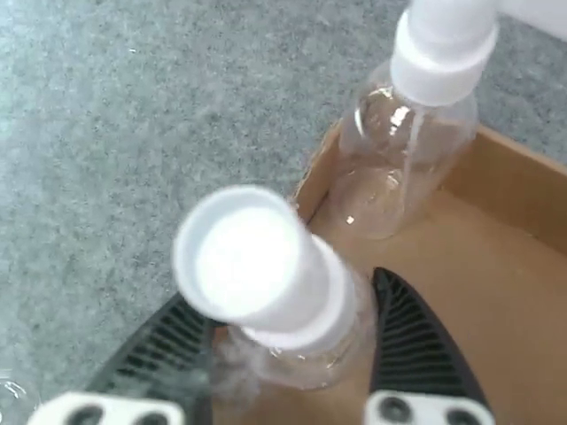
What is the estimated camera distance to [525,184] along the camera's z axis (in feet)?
0.58

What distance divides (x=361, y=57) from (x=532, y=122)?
0.11m

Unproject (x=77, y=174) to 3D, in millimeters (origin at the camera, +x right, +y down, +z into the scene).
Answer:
(-118, -21, 220)

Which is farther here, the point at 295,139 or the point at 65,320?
the point at 295,139

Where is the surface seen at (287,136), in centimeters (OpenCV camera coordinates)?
(-0.3, -4.4, 22.9)

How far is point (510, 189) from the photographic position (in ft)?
0.61

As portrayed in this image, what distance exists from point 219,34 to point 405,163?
177 mm

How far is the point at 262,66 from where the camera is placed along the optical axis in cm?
24.6

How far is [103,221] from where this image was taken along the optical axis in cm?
21.0

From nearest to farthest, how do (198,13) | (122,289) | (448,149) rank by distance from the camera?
1. (448,149)
2. (122,289)
3. (198,13)

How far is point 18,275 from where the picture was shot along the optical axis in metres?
0.20

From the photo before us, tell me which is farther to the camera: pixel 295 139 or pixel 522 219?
pixel 295 139

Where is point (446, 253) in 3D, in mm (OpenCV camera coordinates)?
(78, 20, 203)

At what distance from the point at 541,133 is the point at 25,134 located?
0.30 metres

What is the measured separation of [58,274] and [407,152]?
0.18 metres

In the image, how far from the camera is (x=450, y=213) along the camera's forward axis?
0.689ft

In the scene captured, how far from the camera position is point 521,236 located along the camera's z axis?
0.20m

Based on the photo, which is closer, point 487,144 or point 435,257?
point 487,144

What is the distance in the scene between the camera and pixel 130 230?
208 millimetres

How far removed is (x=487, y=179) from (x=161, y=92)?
0.609 ft

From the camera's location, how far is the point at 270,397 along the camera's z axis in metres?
0.18

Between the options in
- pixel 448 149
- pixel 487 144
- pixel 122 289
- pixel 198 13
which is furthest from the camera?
pixel 198 13

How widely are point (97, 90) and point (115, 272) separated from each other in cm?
11.3
